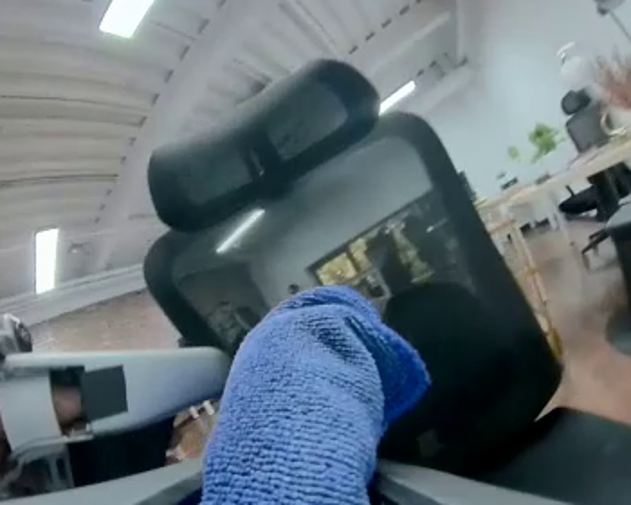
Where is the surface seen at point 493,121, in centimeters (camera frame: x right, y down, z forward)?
(275.0, -214.7, 393.1)

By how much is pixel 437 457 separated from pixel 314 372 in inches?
15.48

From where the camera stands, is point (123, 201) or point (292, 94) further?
point (123, 201)

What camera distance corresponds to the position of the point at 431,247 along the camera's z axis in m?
0.375

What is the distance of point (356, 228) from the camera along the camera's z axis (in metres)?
0.391

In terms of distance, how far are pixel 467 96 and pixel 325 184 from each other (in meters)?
4.971

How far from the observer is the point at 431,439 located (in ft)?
1.000

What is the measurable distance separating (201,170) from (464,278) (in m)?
0.398

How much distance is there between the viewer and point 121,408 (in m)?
0.075

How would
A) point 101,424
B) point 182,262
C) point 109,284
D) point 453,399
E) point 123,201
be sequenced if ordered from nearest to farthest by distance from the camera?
point 101,424, point 453,399, point 182,262, point 123,201, point 109,284

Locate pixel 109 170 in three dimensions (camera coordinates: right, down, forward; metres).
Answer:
(-2.119, -0.980, 2.464)

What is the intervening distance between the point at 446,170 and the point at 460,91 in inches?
192.02

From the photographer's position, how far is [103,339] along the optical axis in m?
3.155

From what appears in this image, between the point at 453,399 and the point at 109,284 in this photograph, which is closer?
the point at 453,399

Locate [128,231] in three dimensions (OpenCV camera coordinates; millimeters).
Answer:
(-2549, -398, 3342)

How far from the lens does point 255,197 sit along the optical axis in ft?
1.361

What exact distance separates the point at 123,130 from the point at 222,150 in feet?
8.730

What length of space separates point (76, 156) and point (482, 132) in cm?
527.8

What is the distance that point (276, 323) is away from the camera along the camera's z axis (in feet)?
0.281

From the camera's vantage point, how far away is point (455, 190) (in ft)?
1.328

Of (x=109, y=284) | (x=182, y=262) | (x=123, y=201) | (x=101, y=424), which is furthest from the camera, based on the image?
(x=109, y=284)

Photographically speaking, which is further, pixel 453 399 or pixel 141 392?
pixel 453 399

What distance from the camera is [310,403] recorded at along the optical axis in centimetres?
5.9
